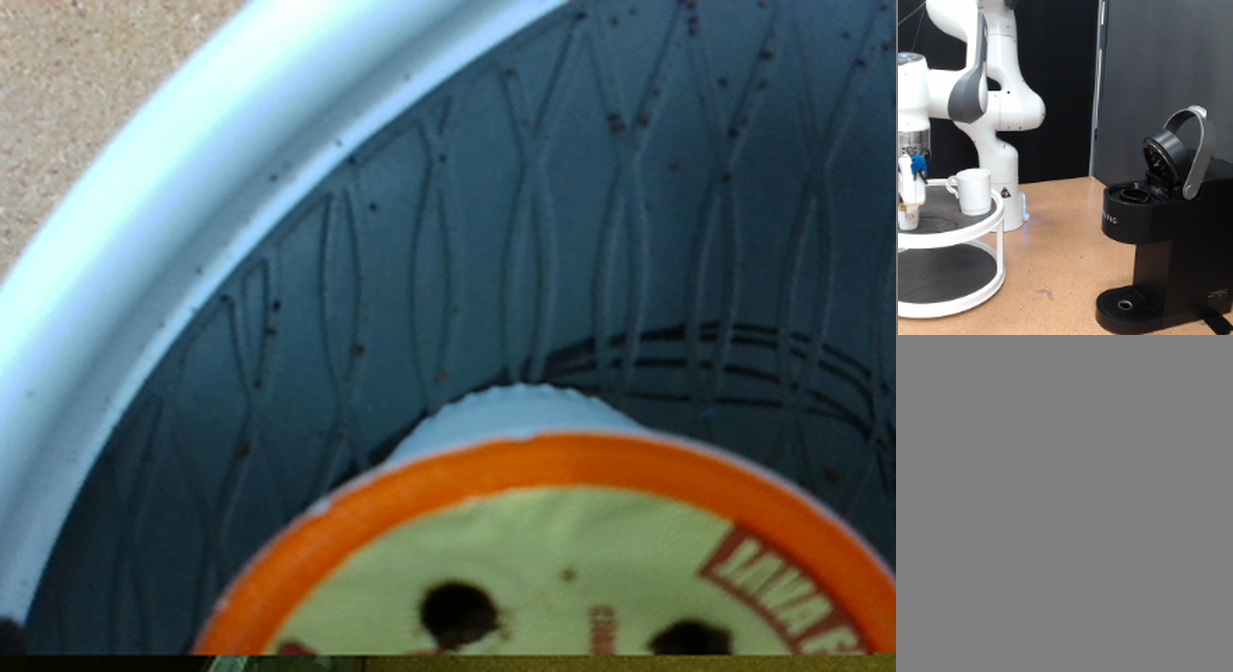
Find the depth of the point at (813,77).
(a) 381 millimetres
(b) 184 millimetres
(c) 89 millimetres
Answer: c
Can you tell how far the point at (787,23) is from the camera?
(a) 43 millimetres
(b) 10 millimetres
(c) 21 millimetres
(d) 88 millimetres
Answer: d
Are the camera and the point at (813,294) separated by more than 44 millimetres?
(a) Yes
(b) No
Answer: a
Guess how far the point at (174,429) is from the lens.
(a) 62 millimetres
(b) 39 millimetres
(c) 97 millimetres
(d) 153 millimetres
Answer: c
